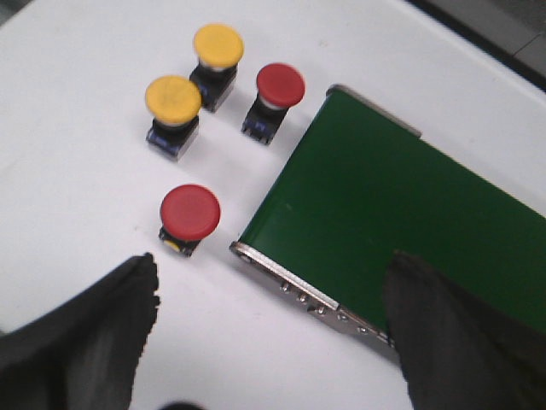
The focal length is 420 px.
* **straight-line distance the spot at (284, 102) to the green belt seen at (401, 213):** 12 cm
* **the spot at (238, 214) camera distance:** 35 cm
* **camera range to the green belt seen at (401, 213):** 31 cm
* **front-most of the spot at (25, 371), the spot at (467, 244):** the spot at (25, 371)
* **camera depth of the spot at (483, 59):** 48 cm
